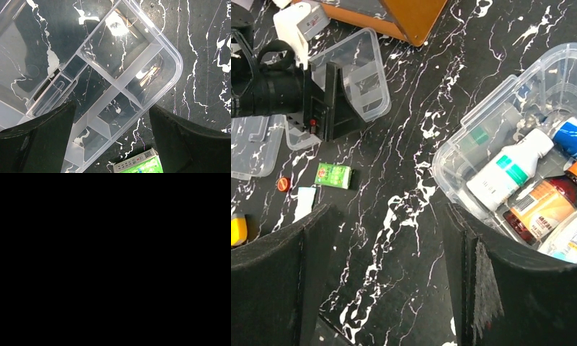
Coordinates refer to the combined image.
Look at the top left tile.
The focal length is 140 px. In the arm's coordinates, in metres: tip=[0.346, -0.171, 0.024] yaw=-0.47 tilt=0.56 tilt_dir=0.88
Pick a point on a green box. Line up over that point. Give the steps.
Green box: pixel (139, 166)
Spot straight below the gripper: (110, 102)
Offset right in the picture ≈ 0.032 m
Offset up in the picture ≈ -0.077 m
Picture right, in the arm's axes = (cos(yaw), sin(yaw)) = (cos(-0.47), sin(-0.47)) = (0.892, -0.453)
Picture up, in the arm's axes = (-sin(yaw), cos(yaw)) = (0.453, 0.892)
Move = offset right * picture right + offset up * picture up = 0.032 * (0.892, -0.453) + (-0.077) * (0.453, 0.892) = (-0.006, -0.083) m
Target = tip + move = (0.346, -0.171) + (-0.006, -0.083) = (0.340, -0.254) m
Length of the move = sqrt((-0.006)^2 + (-0.083)^2) = 0.083 m
Already lined up (within 0.02 m)? 0.083 >= 0.02, so no
